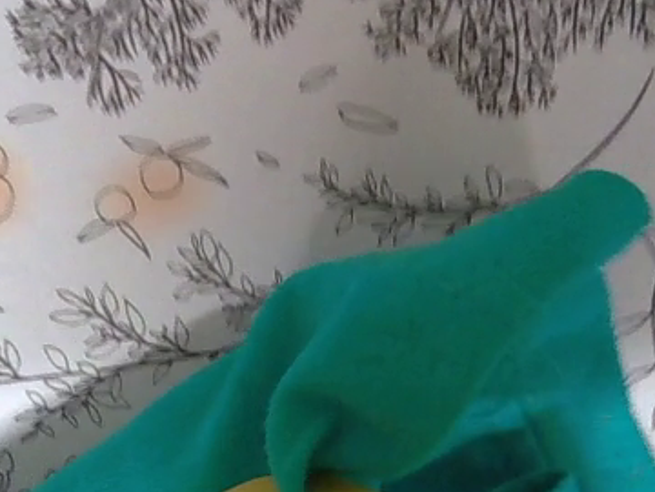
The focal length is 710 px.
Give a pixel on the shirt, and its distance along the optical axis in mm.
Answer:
(426, 339), 97 mm

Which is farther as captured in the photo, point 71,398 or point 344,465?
point 71,398

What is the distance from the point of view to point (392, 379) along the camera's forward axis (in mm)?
96

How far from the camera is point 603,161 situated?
0.353ft

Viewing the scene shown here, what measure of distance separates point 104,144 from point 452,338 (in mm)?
60

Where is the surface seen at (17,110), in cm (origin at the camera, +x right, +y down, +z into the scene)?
(-4.9, -2.1, 10.9)

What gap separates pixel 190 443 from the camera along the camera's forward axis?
11.2cm

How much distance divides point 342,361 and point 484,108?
4.3 centimetres

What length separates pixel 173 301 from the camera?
0.114m

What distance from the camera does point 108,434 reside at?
0.118m

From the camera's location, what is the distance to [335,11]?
10.5 centimetres

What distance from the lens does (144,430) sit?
0.114 metres

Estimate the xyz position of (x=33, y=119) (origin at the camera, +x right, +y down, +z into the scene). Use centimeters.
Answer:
(-4.7, -2.0, 11.0)

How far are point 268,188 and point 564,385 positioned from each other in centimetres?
5.5

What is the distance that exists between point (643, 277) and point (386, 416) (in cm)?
4.6

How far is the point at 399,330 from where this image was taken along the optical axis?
0.317ft
